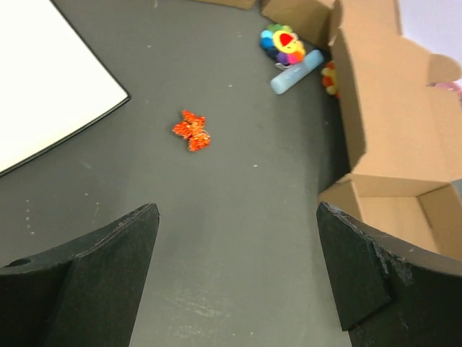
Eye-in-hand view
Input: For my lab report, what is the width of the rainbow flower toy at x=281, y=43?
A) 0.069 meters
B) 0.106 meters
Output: A
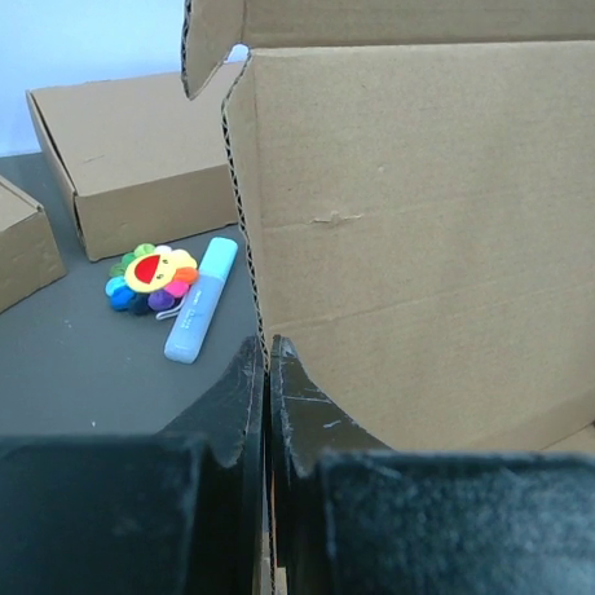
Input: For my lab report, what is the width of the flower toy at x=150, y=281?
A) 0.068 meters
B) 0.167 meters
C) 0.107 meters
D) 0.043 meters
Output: A
